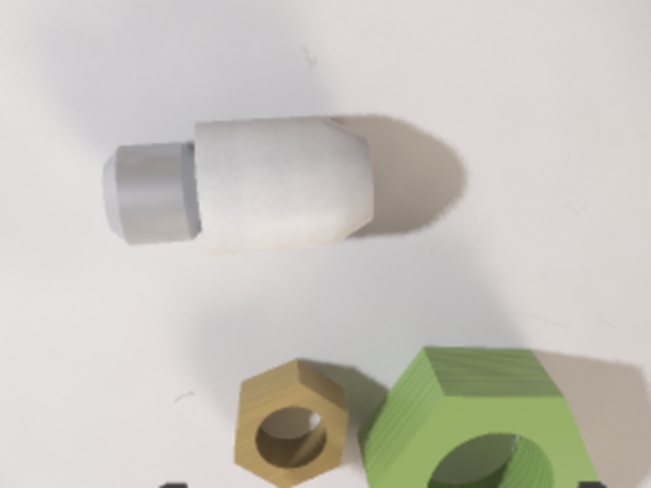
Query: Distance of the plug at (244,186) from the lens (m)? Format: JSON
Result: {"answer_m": 0.125}
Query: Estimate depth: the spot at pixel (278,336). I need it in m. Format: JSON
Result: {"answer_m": 0.156}
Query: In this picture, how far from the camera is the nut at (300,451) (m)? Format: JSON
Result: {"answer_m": 0.158}
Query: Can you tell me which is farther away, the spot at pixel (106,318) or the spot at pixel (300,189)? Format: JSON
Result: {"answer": "spot at pixel (106,318)"}
